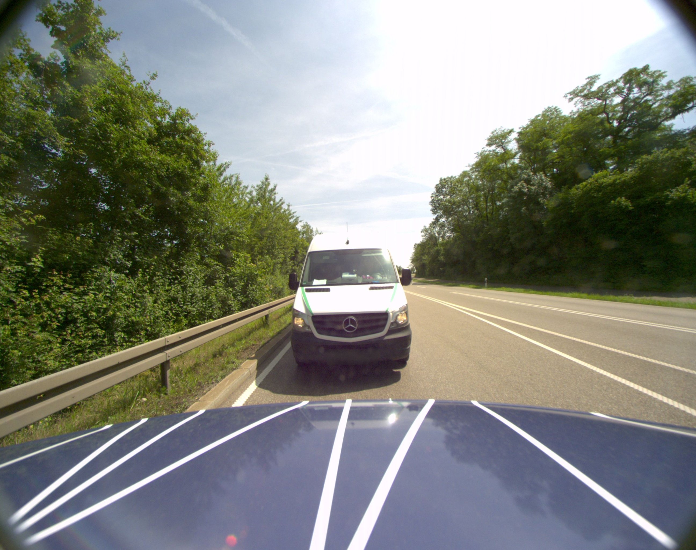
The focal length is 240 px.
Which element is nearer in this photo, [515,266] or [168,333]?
[168,333]

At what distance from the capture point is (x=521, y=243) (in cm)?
2660

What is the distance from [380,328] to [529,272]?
107ft

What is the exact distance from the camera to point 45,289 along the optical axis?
4.07 metres

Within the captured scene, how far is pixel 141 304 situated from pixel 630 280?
2771cm

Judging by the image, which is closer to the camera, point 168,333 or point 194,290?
point 168,333

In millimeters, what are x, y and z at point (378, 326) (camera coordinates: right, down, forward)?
(399, 665, 3365)

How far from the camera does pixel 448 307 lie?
11.6 meters

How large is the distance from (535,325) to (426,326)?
3.26 m

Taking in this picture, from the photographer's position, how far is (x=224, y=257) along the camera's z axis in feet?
33.8

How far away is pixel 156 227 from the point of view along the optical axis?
6780mm

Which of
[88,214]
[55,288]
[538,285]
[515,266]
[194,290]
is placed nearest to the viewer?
[55,288]

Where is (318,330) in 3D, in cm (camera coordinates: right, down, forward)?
(-43, 75, 344)

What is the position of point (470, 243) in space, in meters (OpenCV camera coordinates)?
(21.12, -5.84, 42.51)

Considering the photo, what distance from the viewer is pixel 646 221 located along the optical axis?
16.4m

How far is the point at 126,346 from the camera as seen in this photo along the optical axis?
5292 millimetres

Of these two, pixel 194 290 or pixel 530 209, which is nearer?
pixel 194 290

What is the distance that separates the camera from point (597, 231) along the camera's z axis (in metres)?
19.3

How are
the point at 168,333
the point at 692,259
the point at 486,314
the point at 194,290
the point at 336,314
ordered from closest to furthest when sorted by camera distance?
1. the point at 336,314
2. the point at 168,333
3. the point at 194,290
4. the point at 486,314
5. the point at 692,259

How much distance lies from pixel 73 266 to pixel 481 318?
10.7m

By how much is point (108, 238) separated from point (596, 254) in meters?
29.9

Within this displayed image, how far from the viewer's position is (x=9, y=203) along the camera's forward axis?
12.2 ft

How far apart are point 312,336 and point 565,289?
25.8m
